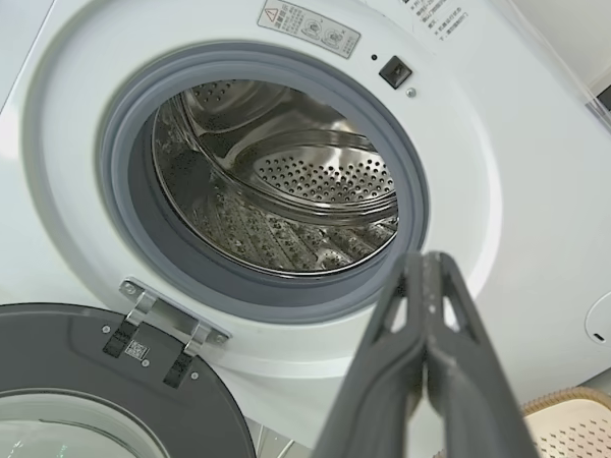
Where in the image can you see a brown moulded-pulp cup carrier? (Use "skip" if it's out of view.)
skip
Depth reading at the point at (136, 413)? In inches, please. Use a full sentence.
In this image, the depth of the point at (136, 413) is roughly 23.7 in.
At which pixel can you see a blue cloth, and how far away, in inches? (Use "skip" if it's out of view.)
skip
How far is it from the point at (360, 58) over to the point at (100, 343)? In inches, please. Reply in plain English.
Straight-line distance, the point at (360, 58) to the point at (100, 343): 16.7 in.
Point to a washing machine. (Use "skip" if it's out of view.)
(543, 184)
